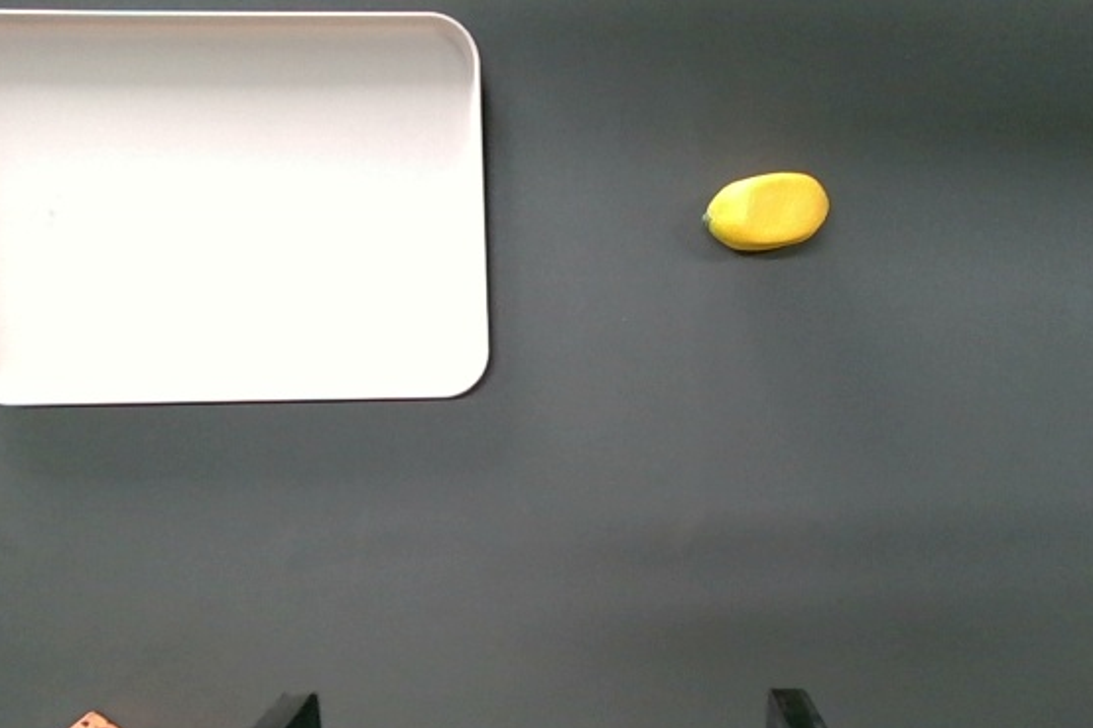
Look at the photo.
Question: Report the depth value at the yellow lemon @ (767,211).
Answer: ~53.4 cm

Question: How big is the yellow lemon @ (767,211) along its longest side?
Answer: ~8.9 cm

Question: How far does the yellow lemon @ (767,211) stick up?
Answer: ~3.0 cm

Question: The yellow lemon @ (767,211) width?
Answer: ~5.1 cm

